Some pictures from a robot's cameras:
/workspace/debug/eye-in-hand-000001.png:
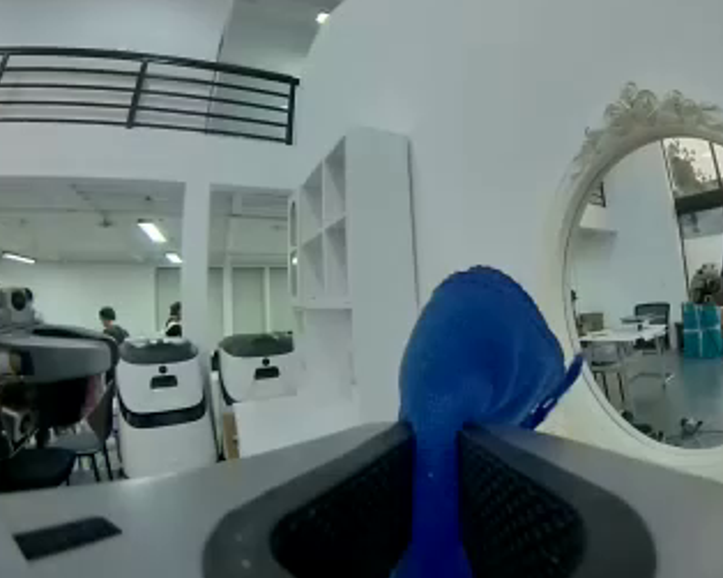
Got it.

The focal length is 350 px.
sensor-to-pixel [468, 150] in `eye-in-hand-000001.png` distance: 94 centimeters.
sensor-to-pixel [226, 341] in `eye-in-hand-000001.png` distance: 246 centimeters.
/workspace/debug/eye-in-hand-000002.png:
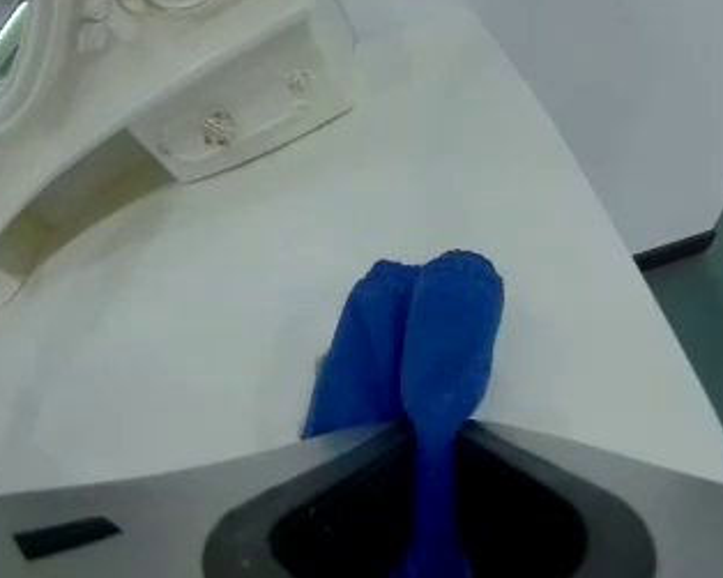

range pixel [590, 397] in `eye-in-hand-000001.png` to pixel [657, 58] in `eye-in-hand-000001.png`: 68 centimeters.
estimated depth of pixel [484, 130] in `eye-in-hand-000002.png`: 19 centimeters.
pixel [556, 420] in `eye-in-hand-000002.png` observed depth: 11 centimeters.
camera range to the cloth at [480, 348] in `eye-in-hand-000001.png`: 11 centimeters.
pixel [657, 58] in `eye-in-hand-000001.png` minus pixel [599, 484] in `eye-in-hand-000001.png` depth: 34 centimeters.
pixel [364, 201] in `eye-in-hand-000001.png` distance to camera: 119 centimeters.
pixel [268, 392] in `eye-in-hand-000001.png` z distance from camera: 235 centimeters.
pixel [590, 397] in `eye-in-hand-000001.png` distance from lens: 59 centimeters.
